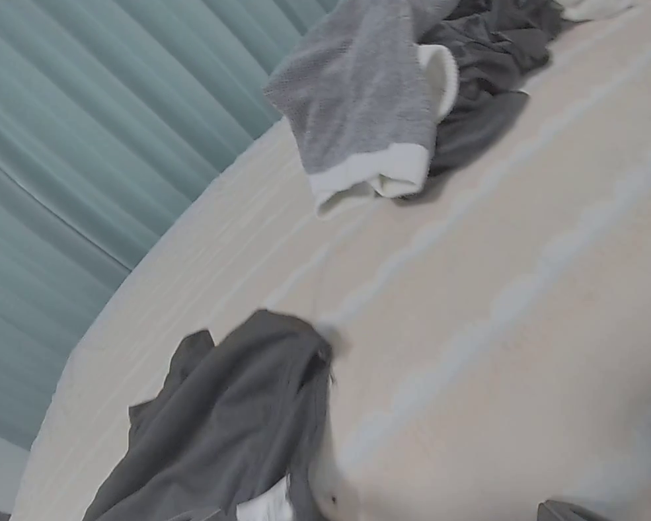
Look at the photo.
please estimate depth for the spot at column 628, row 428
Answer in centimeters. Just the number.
6.9

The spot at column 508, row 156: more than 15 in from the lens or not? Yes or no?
No

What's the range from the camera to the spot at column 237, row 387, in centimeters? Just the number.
17.9

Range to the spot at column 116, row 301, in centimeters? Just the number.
100.1

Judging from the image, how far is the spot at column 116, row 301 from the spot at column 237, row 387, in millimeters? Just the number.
1022

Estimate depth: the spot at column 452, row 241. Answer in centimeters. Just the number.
17.8

